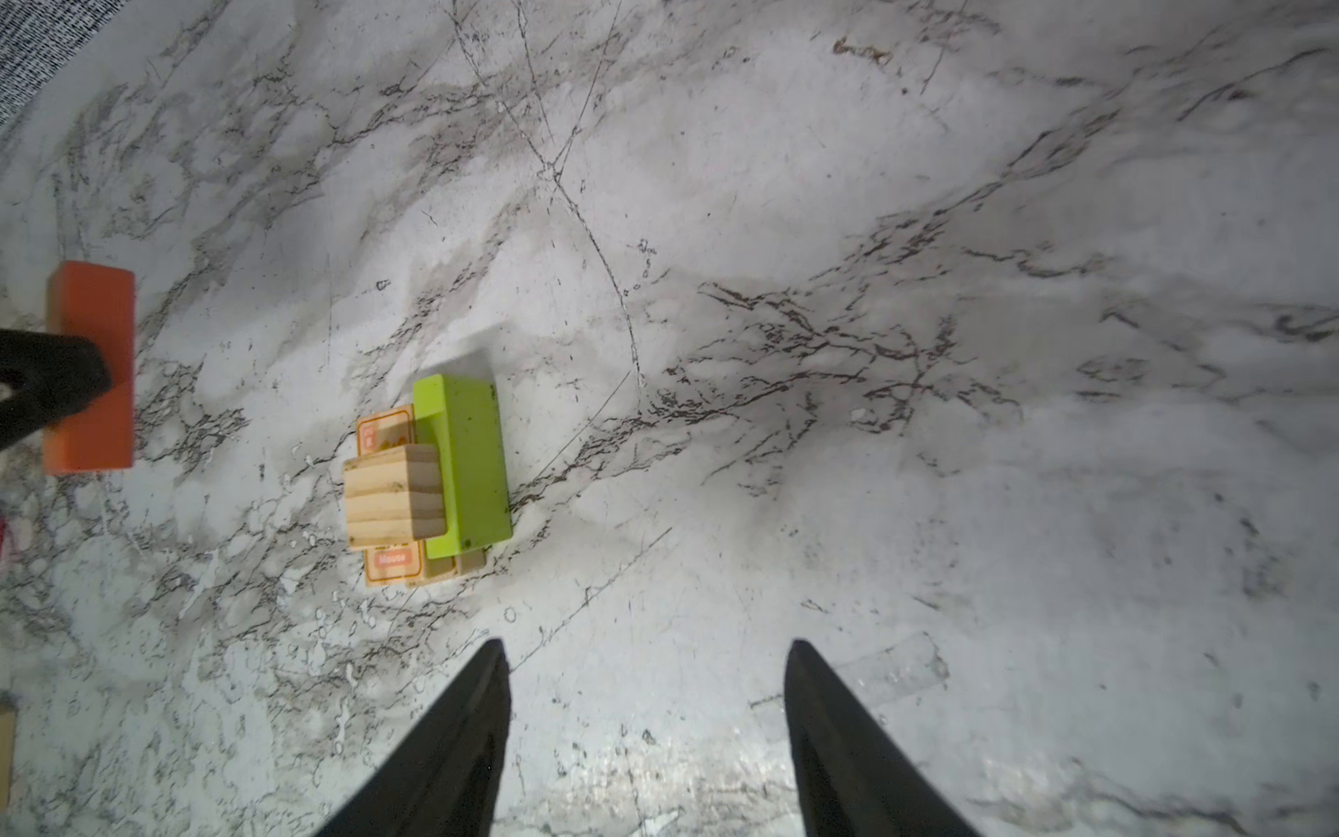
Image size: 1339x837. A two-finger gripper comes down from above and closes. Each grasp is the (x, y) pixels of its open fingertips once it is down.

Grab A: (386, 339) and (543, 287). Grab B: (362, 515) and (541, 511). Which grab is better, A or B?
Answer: B

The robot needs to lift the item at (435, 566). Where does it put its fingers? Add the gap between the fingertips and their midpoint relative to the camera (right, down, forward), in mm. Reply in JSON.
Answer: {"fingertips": [[430, 372], [449, 600]], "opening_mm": 83, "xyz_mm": [-82, 30, 183]}

